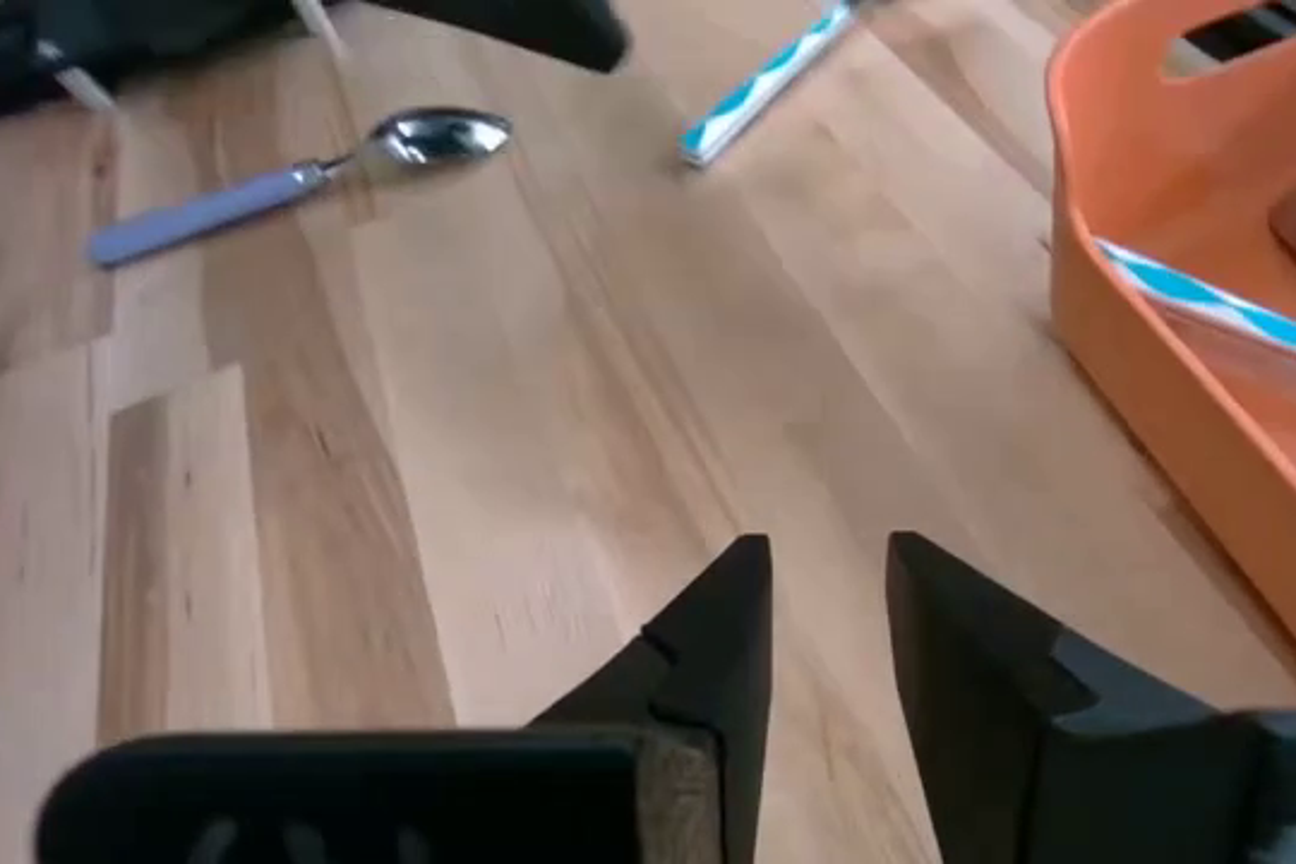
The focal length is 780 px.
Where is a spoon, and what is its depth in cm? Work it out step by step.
Location: (426, 135)
Opposite edges: (94, 236), (502, 117)
Span in pixels = √((502 − 94)² + (236 − 117)²) = 425 px
Physical span ≈ 16.5 cm
Depth = focal length × physical span / span in pixels = 780 × 16.5 / 425 = 30.3 cm
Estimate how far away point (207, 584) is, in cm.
21.7
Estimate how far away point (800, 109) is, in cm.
29.9
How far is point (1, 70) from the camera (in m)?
0.35
